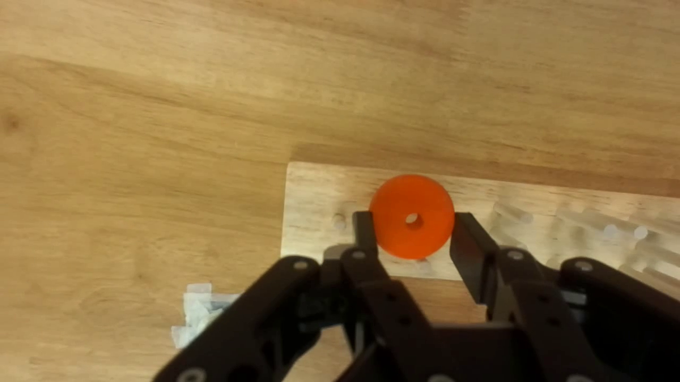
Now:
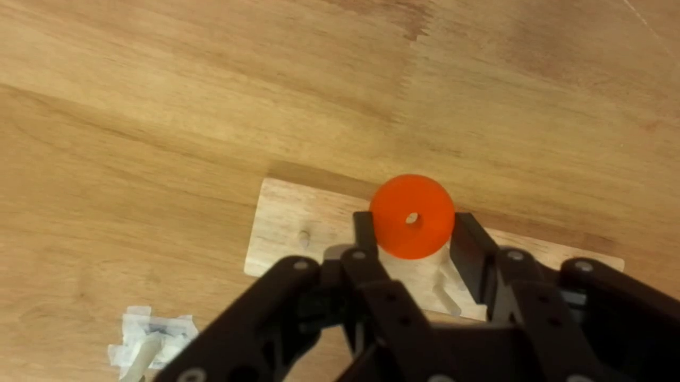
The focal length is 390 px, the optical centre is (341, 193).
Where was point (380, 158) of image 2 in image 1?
[442, 103]
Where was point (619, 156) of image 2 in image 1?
out of view
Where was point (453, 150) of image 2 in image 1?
[521, 86]
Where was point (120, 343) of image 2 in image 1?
[183, 323]
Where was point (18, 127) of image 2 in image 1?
[60, 103]
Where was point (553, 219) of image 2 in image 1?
[638, 154]
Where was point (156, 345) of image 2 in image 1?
hidden
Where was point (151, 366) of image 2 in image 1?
hidden
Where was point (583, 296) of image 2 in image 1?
on the gripper
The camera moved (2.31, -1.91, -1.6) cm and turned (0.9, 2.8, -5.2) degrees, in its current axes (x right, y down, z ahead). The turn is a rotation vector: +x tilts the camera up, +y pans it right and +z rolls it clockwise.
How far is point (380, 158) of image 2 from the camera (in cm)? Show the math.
Same point in image 1: (442, 103)
Lens distortion: small
Corrected for the turn = (442, 103) rotated by (-0.9, -2.8, 5.2) degrees = (429, 119)
Shift in x = 429 - 380 = 49 px
Pixels from centre = 429 - 341 = 88 px
Depth = (focal length * move right - pixels from centre * move ahead) / shift = (390 * 2.31 - 88 * (-1.6)) / 49 = (900.9 - (-140.8)) / 49 = 1041.7 / 49 = 21.3 cm
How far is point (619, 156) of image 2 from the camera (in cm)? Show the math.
Same point in image 1: out of view, so can't triangulate
Depth by eye ≈ 23.1 cm
